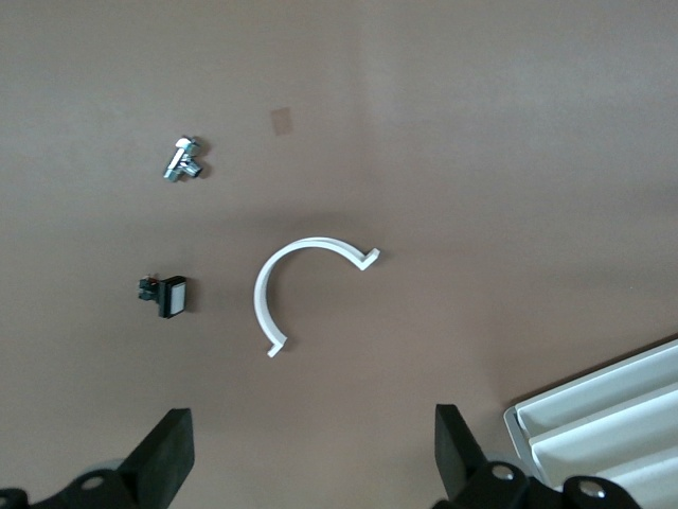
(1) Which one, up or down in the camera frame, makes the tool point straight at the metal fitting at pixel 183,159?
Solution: up
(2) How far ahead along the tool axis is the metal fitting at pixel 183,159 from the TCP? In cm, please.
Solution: ~34.5 cm
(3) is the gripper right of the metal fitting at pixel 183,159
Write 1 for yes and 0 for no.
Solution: 1
